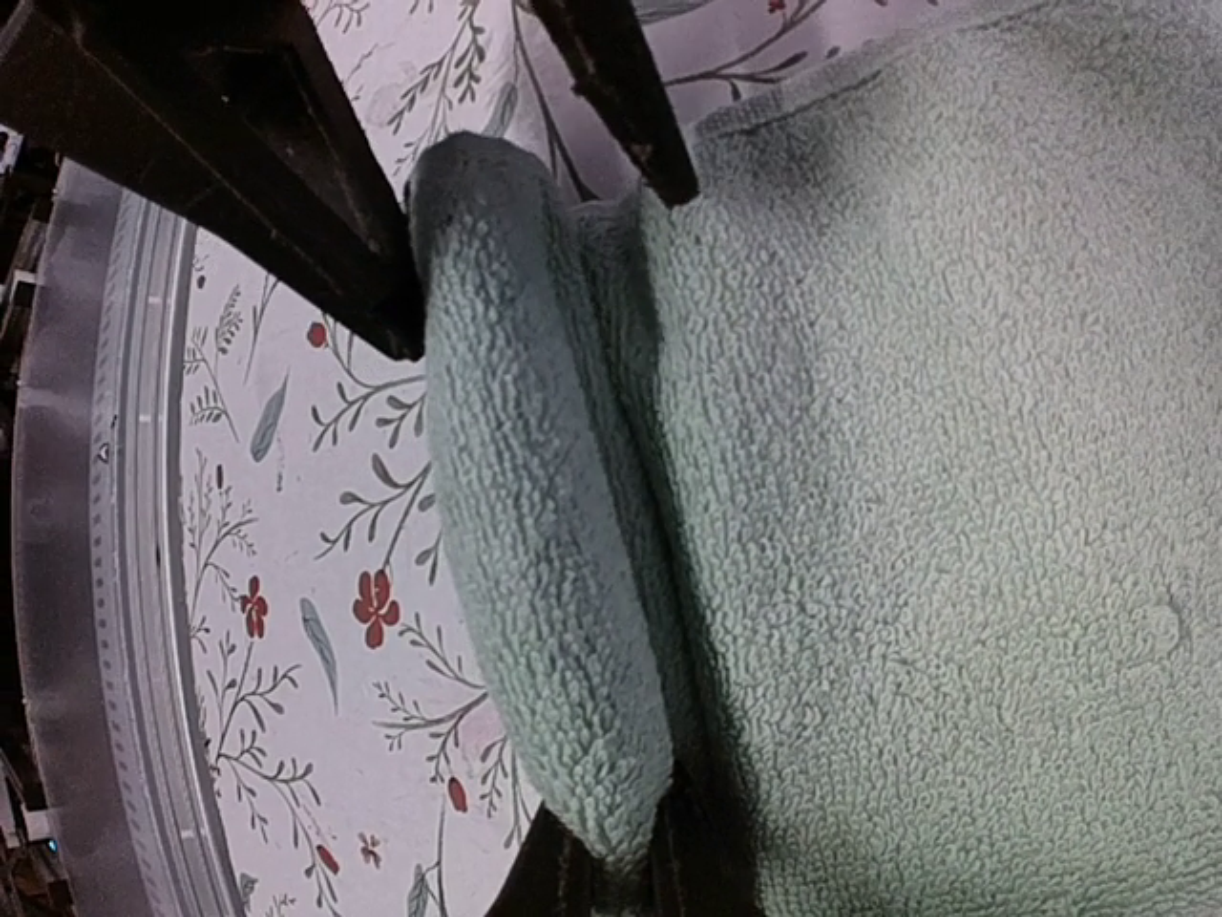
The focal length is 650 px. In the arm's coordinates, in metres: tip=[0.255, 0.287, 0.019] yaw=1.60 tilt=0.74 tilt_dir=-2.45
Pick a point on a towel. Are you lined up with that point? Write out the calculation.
Towel: at (829, 457)
Spot straight below the gripper: (626, 783)
Gap right in the image: about 0.032 m
Gap up in the image: about 0.050 m
Image right, in the arm's axes = (cos(yaw), sin(yaw)) = (cos(1.60), sin(1.60)) = (-0.029, 1.000)
Image up, in the arm's axes = (-sin(yaw), cos(yaw)) = (-1.000, -0.029)
Move = gap right * image right + gap up * image up = 0.032 * (-0.029, 1.000) + 0.050 * (-1.000, -0.029) = (-0.051, 0.031) m
Goal = tip + move = (0.255, 0.287) + (-0.051, 0.031) = (0.204, 0.318) m
Length of the move = sqrt((-0.051)^2 + 0.031^2) = 0.060 m
Lined up (within 0.02 m)? 0.060 >= 0.02, so no
